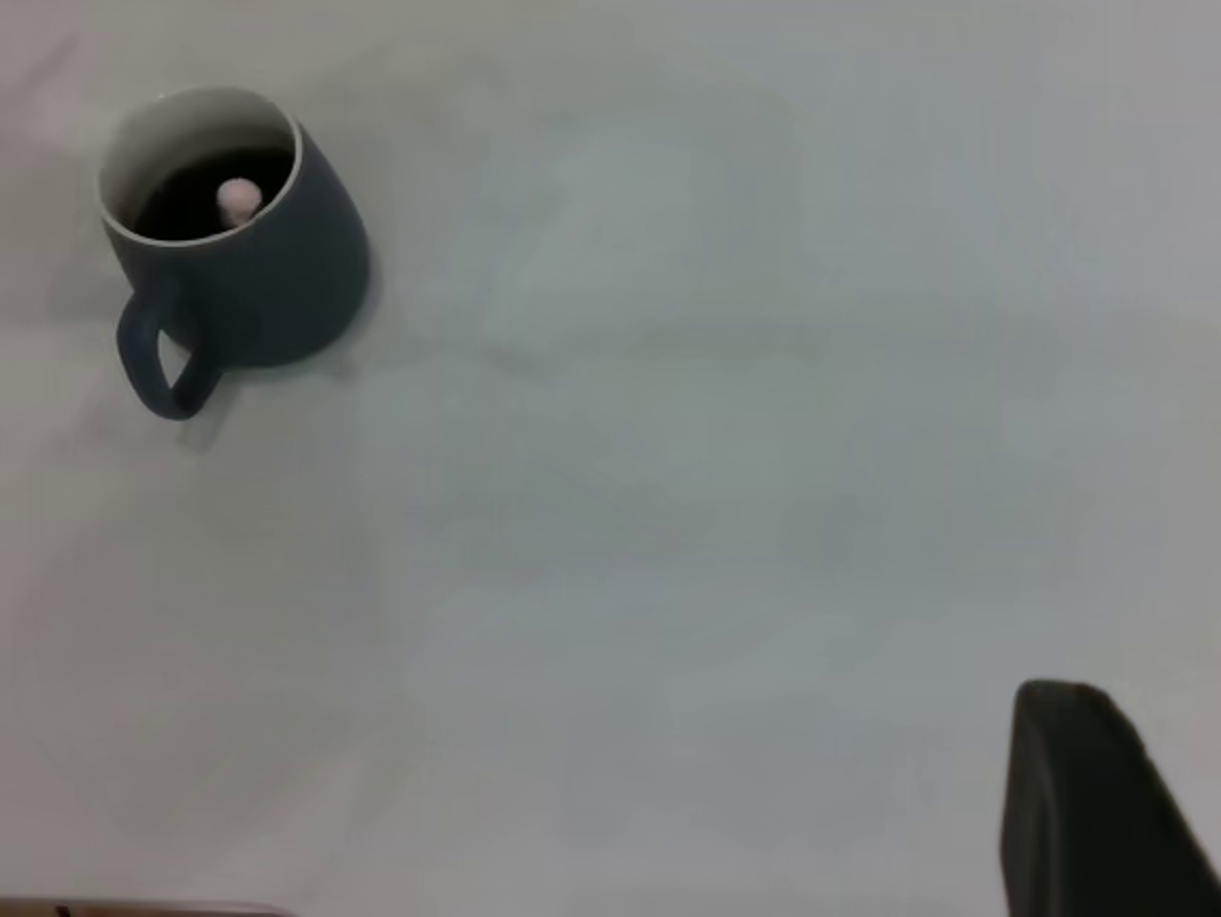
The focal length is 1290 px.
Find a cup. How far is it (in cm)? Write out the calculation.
Location: (266, 279)
Opposite edges: (147, 106), (279, 366)
Apparent size = sqrt((279 - 147)^2 + (366 - 106)^2) = 292 px
Physical size: about 11.5 cm
Depth = focal length * physical size / apparent size = 1290 * 11.5 / 292 = 50.8 cm
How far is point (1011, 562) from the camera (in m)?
0.510
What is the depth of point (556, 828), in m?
0.462
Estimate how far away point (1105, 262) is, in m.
0.580
